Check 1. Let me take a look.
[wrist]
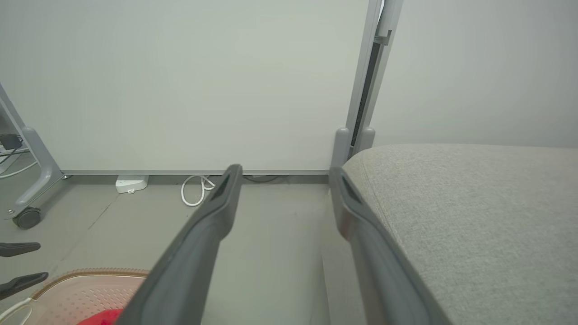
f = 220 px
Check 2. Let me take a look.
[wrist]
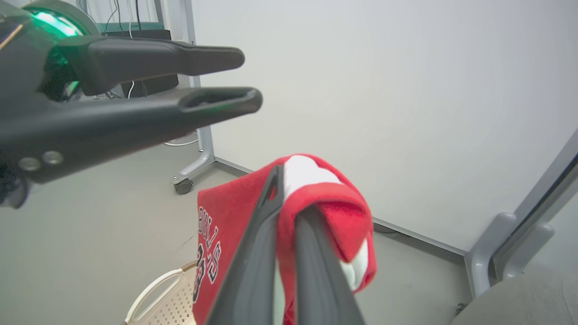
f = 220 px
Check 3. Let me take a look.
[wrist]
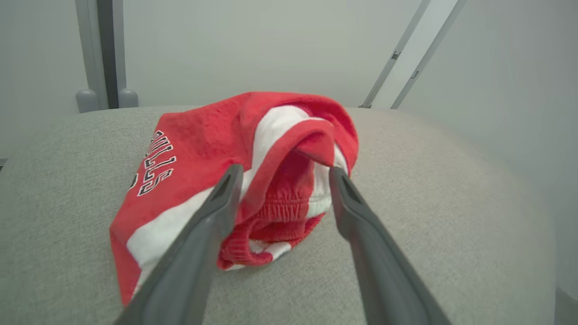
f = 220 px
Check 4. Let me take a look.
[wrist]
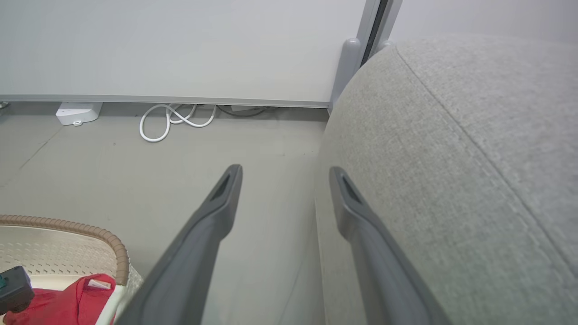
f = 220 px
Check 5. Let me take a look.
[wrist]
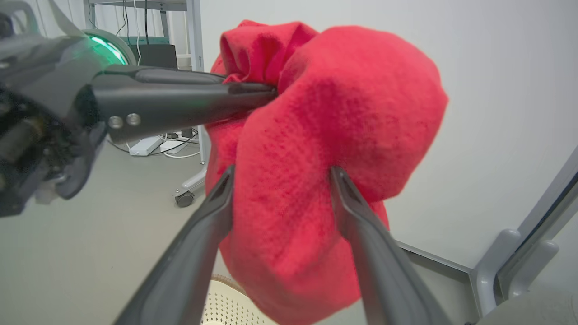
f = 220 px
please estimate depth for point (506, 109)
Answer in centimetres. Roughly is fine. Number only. 42
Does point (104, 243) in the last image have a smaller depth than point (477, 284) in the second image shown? no
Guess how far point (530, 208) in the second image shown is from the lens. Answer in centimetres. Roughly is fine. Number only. 48
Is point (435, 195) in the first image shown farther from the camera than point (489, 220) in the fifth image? no
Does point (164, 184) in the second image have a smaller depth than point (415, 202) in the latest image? no
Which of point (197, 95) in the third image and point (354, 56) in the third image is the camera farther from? point (354, 56) in the third image
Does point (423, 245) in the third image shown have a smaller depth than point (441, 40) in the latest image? yes
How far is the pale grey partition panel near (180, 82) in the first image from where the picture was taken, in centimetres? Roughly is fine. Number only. 57
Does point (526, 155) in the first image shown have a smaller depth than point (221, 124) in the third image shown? no
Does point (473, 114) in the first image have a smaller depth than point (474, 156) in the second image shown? no
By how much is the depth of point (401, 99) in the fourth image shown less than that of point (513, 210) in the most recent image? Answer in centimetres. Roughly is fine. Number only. 32
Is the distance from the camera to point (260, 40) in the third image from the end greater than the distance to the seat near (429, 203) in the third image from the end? yes
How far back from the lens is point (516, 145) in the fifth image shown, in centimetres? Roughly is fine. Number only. 44
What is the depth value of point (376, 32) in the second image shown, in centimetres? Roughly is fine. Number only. 47
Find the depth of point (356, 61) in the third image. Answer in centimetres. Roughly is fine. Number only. 91
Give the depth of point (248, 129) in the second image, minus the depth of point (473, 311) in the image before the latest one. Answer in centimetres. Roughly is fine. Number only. 69
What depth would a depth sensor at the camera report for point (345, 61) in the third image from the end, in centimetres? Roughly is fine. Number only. 87
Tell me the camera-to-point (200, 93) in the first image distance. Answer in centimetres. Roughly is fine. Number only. 59
